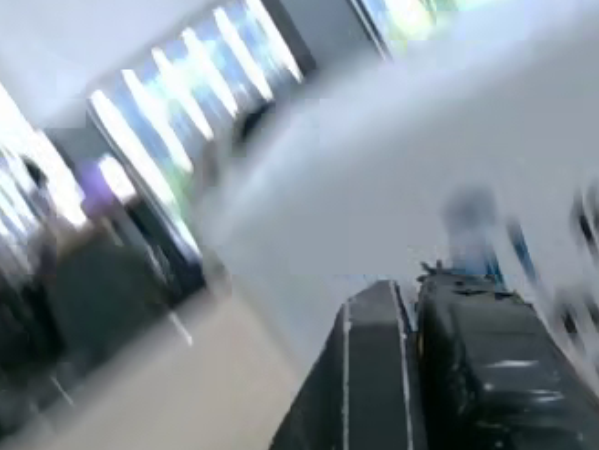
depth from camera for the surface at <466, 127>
0.142 m
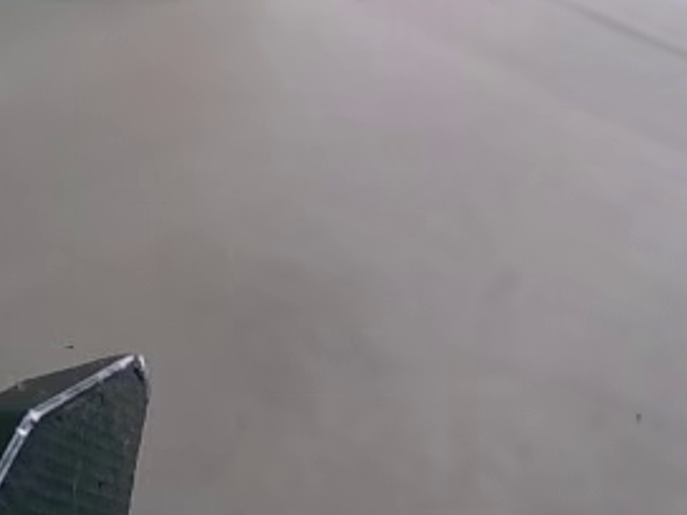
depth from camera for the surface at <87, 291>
0.188 m
